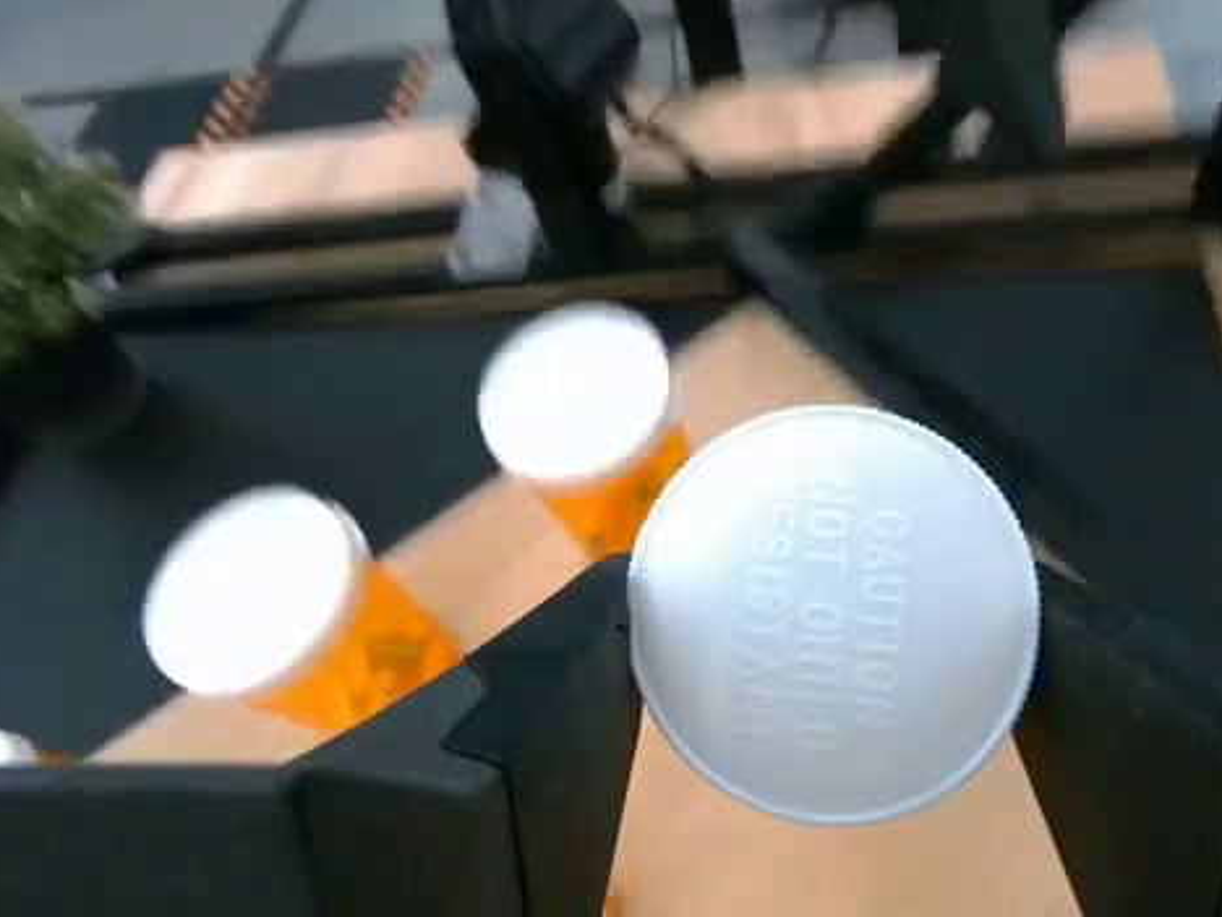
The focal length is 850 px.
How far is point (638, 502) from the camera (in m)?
0.201
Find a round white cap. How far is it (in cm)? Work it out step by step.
Pixel: (578, 380)
Edges: (479, 394), (669, 394)
Apparent span = 669 - 479 = 190 px
Actual span ≈ 4.4 cm
Distance from the camera = focal length * actual span / apparent span = 850 * 4.4 / 190 = 19.7 cm
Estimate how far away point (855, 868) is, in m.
0.187
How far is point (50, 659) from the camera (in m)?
0.431
